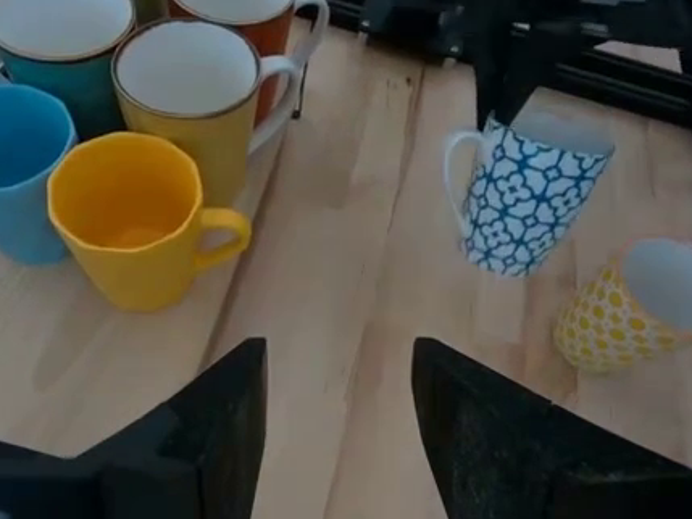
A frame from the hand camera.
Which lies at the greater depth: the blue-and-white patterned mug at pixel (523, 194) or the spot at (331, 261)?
The spot at (331, 261)
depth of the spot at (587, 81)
Approximately 26.1 in
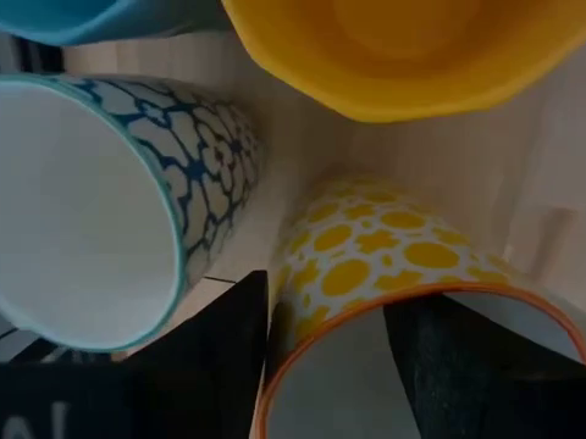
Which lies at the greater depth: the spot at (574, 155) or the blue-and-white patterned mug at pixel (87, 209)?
The spot at (574, 155)
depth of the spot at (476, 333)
Approximately 2.7 in
